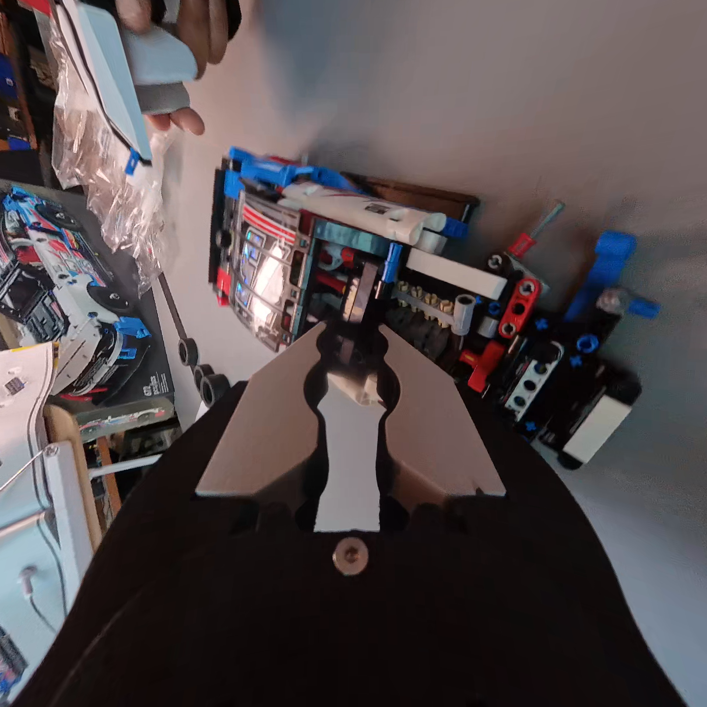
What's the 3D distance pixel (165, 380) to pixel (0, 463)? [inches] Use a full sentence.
In the real scene, pixel (165, 380) and pixel (0, 463) are separated by 10.0 inches, point to point.

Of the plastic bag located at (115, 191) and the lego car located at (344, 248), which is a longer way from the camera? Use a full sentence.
Between the lego car located at (344, 248) and the plastic bag located at (115, 191), the one that lies farther from the camera is the plastic bag.

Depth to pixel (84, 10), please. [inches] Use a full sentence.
Pixel (84, 10) has a depth from the camera of 5.9 inches.

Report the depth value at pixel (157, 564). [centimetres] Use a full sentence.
The range from the camera to pixel (157, 564) is 5.2 centimetres.

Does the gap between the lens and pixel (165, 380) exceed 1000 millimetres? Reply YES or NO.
NO.

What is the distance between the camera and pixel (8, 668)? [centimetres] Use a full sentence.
Pixel (8, 668) is at a depth of 24.8 centimetres.

